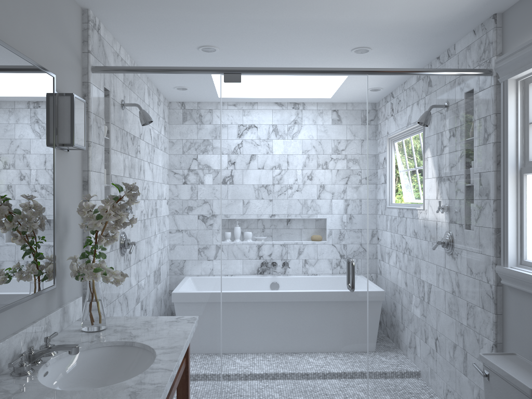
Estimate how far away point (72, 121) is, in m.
2.20
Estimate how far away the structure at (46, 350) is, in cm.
177.0
